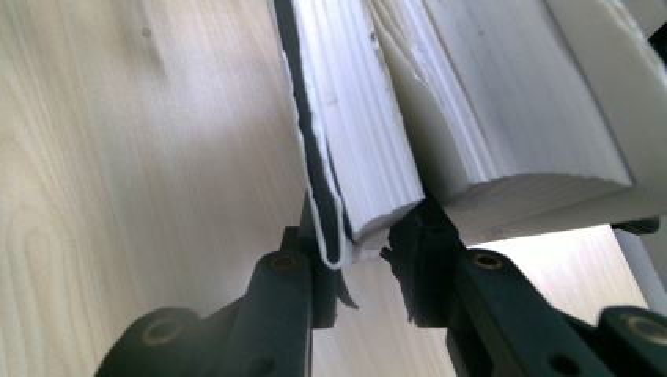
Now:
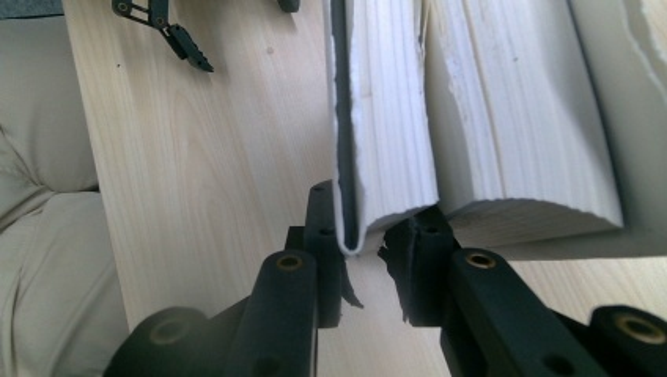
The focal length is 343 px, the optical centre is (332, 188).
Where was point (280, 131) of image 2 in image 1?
[155, 136]
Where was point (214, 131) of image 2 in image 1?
[49, 126]
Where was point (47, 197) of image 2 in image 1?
out of view
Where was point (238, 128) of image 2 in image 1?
[90, 126]
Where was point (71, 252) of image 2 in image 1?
out of view
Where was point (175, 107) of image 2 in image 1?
out of view
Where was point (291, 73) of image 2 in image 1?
[175, 64]
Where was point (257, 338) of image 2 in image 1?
on the gripper
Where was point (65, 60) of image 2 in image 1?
out of view
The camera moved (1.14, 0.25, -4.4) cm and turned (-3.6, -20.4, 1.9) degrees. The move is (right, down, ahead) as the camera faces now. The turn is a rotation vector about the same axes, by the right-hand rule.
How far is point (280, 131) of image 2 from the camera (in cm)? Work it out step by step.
In image 1: (155, 136)
Lens distortion: small
Without the rotation = (155, 136) rotated by (3.6, 20.4, -1.9) degrees = (288, 124)
Disparity in x = 288 − 280 = 8 px, too small to triangulate
Estimated depth ≈ 27.4 cm
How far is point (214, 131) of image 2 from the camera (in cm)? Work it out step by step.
In image 1: (49, 126)
Lens distortion: small
Without the rotation = (49, 126) rotated by (3.6, 20.4, -1.9) degrees = (209, 123)
Disparity in y = 123 − 131 = -8 px, too small to triangulate
Estimated depth ≈ 26.7 cm
